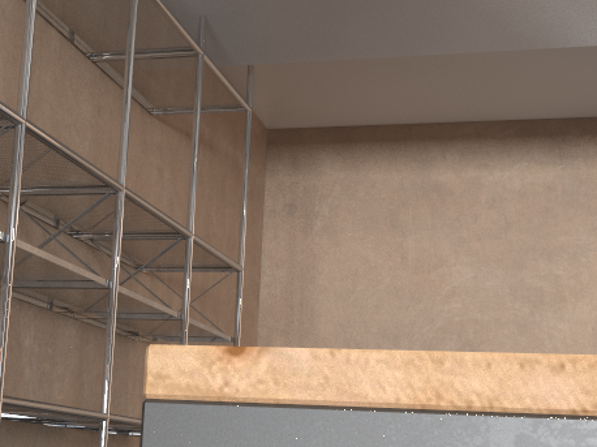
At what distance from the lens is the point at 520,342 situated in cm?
530

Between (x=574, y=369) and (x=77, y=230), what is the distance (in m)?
3.07

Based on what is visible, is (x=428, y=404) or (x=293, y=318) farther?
(x=293, y=318)

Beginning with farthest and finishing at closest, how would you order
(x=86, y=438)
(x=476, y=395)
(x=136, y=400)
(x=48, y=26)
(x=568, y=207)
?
(x=568, y=207) > (x=136, y=400) > (x=86, y=438) > (x=48, y=26) > (x=476, y=395)

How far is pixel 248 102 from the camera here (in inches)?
160

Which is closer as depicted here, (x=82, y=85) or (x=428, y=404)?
(x=428, y=404)

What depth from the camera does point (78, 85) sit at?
139 inches

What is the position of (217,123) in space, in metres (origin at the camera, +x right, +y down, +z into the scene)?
(-0.35, -0.43, 4.95)

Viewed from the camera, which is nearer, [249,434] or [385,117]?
[249,434]

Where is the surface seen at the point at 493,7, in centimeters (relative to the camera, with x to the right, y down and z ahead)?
(56, -63, 344)

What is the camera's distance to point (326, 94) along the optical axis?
17.2ft

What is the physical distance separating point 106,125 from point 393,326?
7.08 feet

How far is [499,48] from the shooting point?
376 cm

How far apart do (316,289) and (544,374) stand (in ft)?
16.7

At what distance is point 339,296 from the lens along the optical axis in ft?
18.1

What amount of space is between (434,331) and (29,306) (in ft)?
8.61

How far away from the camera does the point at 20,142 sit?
2.33 m

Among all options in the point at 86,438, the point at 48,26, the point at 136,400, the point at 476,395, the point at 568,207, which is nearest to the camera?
the point at 476,395

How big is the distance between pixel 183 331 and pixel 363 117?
2.46m

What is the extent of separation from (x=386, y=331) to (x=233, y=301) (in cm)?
76

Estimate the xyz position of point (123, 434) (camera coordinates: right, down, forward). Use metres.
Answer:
(-0.59, 0.71, 3.82)

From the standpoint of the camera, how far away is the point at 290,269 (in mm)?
5612

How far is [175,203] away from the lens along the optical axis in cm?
441
